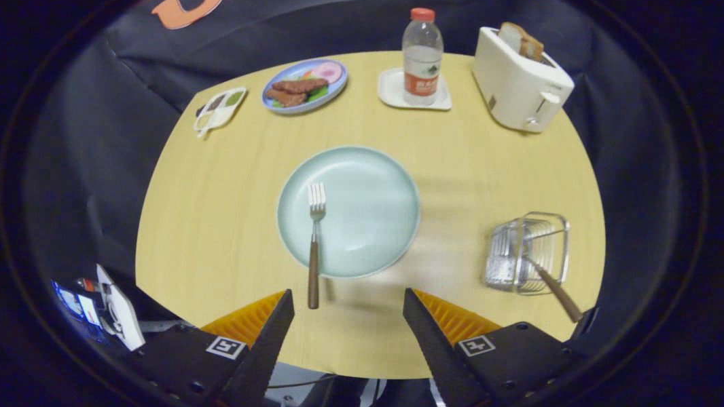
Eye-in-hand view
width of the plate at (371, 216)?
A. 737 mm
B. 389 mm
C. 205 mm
C. 205 mm
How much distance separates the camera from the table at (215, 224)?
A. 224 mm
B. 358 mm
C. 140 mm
B. 358 mm
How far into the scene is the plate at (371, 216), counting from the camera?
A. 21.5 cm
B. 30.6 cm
B. 30.6 cm
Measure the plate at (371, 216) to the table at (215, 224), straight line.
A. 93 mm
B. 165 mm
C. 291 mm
C. 291 mm
